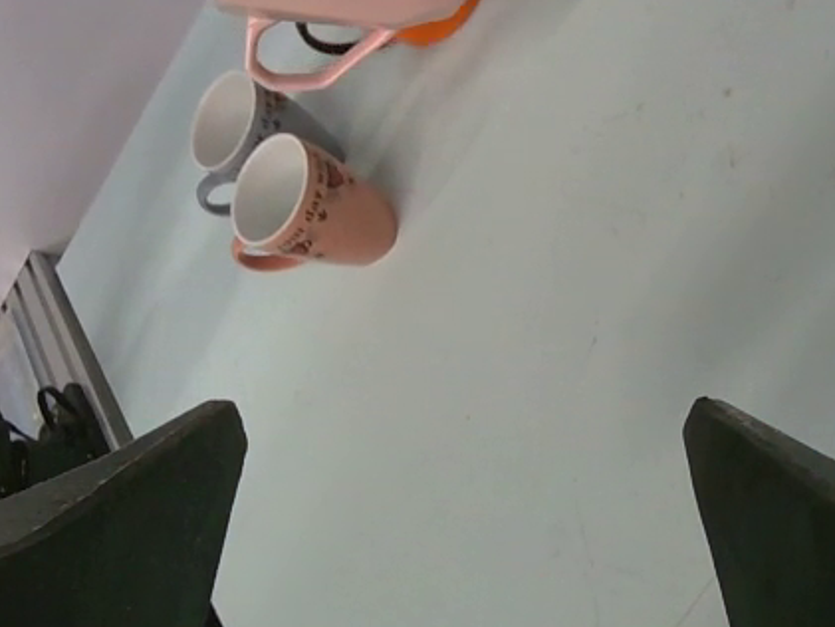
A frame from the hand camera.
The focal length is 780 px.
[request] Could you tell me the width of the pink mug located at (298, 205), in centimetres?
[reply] About 9.1 centimetres.
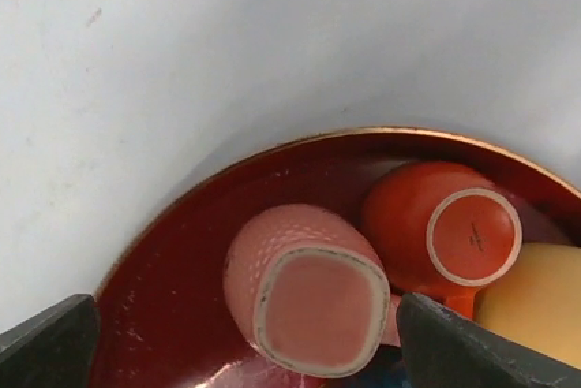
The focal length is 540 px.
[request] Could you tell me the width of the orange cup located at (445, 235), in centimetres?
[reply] About 6.8 centimetres.
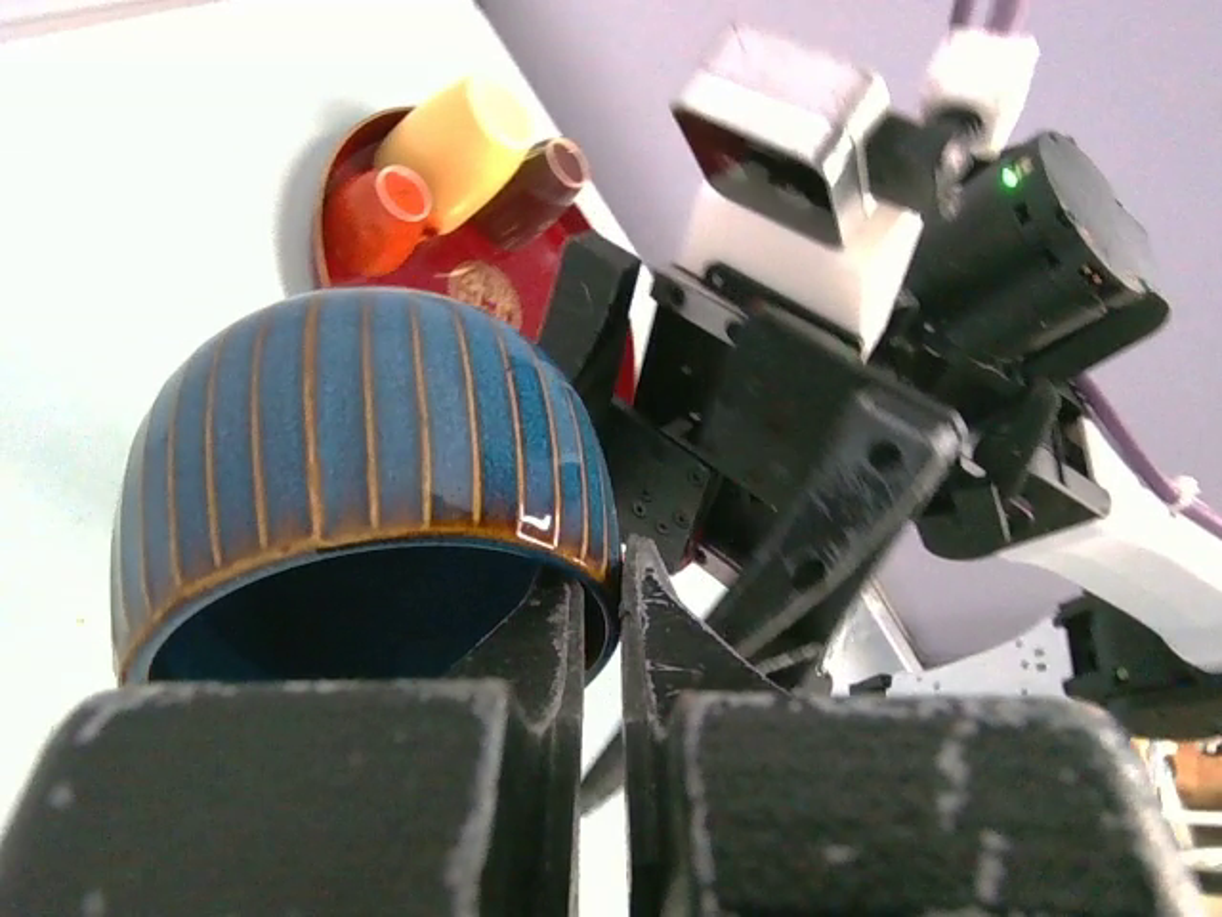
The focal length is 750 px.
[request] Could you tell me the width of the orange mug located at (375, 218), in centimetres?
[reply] About 7.1 centimetres.
